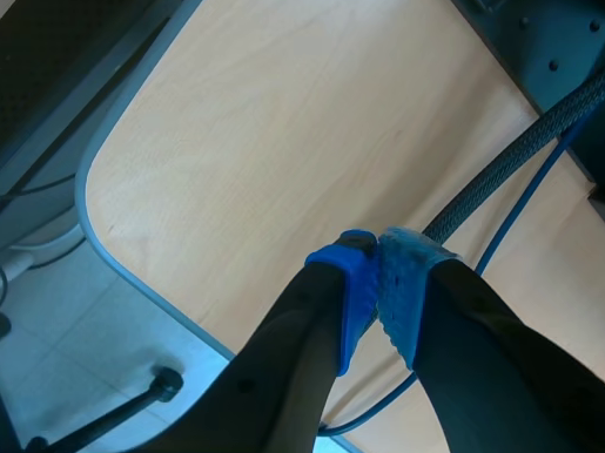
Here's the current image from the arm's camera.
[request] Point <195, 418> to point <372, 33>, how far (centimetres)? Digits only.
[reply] 23
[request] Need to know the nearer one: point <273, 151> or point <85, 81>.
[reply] point <273, 151>
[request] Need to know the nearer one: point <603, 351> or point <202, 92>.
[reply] point <202, 92>
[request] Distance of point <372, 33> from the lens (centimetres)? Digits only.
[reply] 24
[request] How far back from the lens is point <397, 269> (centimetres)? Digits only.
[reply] 12
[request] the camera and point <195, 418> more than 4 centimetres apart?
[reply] yes
